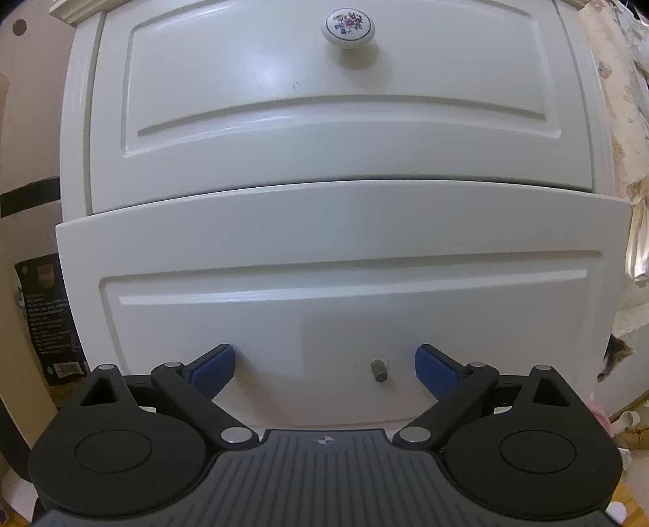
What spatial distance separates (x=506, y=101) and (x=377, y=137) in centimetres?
10.5

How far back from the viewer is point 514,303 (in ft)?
0.61

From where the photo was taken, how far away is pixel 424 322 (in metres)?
0.19

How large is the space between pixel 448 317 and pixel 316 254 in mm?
97

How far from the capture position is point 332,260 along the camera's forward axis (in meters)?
0.19

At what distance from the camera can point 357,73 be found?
0.16 meters

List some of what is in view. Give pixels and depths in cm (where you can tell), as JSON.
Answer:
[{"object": "bare metal stud", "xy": [379, 370]}, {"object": "flowered knob", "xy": [348, 28], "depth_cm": 13.5}]

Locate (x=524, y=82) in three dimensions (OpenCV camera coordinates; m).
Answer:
(0.152, -0.144, 0.156)

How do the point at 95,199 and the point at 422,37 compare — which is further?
the point at 95,199

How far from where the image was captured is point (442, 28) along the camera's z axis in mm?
149

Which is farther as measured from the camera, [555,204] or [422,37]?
[555,204]

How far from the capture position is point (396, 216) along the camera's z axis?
18.2 cm

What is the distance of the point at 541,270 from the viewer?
0.18 metres

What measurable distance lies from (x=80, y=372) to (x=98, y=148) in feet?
1.24

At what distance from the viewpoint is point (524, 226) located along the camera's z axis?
0.18 meters

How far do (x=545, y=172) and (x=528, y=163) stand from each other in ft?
0.06

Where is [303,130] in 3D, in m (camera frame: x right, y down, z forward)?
(-0.012, -0.089, 0.173)
